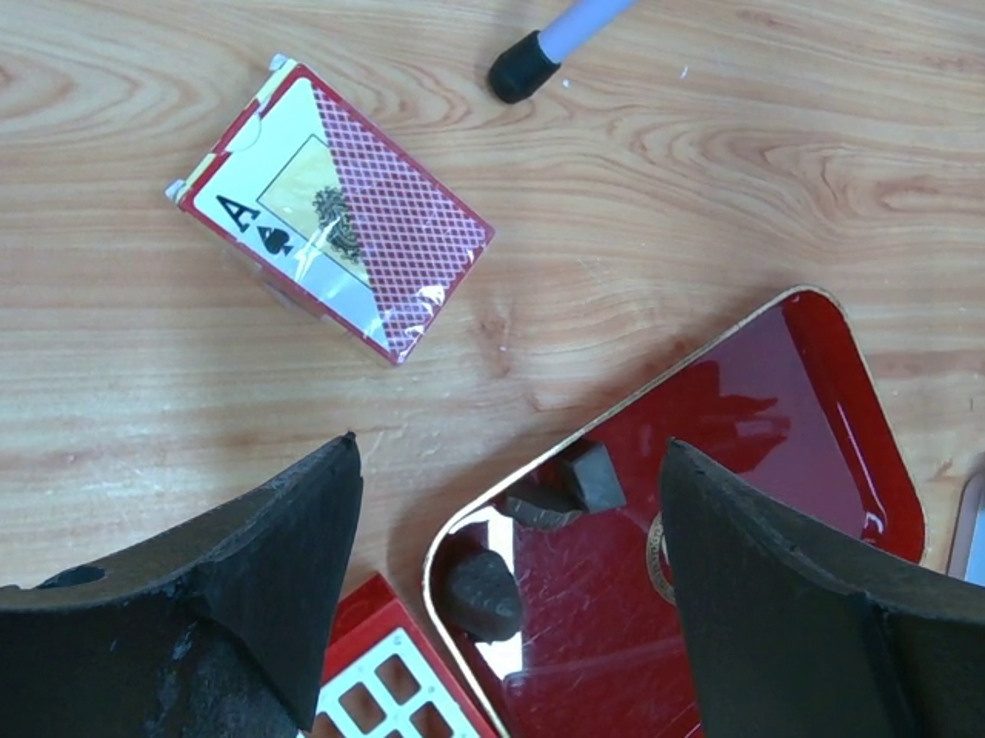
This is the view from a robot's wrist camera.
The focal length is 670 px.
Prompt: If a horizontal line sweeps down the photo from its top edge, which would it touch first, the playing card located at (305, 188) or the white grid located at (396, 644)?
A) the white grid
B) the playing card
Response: B) the playing card

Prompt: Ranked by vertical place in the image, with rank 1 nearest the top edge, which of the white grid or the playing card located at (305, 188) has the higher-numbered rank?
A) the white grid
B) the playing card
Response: A) the white grid

